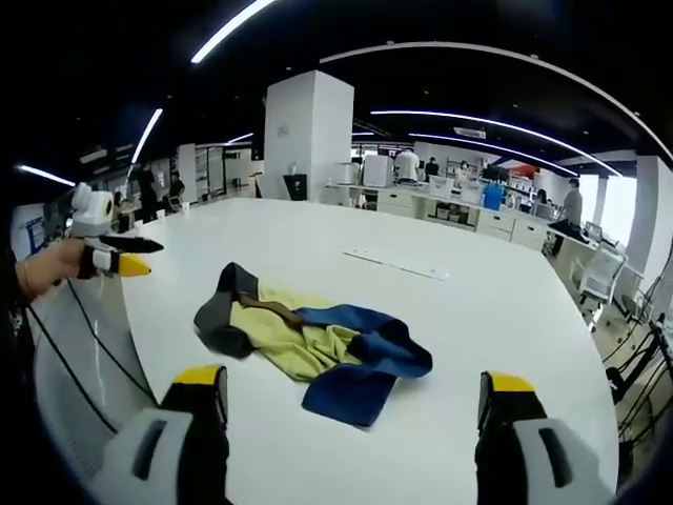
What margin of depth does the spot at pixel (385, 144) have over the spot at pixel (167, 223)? The gap is 477.2 cm.
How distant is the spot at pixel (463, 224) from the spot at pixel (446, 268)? roughly 434.0 cm
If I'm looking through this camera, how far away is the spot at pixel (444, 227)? Maybe 98.5 cm.
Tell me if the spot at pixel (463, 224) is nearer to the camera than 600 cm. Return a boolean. True
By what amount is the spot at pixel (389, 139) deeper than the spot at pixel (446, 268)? The spot at pixel (389, 139) is farther by 543.0 cm.
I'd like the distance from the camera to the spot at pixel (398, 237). I'd say 80.3 cm.
